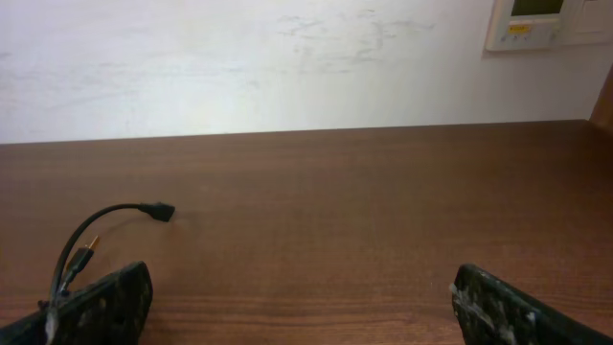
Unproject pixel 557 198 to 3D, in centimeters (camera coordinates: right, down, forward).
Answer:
(32.8, 3.6, 39.7)

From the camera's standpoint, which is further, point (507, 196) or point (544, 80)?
point (544, 80)

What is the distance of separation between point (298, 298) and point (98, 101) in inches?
21.87

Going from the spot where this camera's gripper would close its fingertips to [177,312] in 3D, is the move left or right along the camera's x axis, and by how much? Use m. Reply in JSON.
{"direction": "left", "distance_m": 0.114}

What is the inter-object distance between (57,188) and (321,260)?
17.10 inches

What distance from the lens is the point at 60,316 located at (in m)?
0.06

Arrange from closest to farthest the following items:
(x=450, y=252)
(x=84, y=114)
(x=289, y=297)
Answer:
(x=289, y=297)
(x=450, y=252)
(x=84, y=114)

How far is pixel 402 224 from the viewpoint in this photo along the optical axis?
368 mm

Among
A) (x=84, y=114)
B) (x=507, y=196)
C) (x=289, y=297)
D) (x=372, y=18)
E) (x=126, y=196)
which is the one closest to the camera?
(x=289, y=297)

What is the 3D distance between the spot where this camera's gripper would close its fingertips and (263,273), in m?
0.23

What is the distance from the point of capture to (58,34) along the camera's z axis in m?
0.54

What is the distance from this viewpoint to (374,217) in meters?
0.38

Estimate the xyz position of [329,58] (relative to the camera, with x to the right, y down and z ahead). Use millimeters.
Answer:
(45, -201, 556)

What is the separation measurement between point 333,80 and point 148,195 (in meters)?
0.37

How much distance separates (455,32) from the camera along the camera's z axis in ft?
1.75

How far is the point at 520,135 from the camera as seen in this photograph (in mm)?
565

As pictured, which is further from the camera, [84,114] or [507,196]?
[84,114]

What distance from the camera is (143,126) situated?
2.031 feet

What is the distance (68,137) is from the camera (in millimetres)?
629

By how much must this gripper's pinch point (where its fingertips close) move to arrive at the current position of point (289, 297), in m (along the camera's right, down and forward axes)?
(-0.013, 0.083, 0.194)

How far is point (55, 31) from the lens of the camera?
1.744ft

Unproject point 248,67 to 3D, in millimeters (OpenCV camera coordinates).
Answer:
(-100, -188, 563)

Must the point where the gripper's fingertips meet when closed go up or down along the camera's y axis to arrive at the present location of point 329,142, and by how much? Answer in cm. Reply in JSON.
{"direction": "up", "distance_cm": 8.8}

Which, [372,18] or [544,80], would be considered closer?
[372,18]

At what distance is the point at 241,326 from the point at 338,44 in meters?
0.47

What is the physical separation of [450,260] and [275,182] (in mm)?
253

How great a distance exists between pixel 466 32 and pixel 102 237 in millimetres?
637
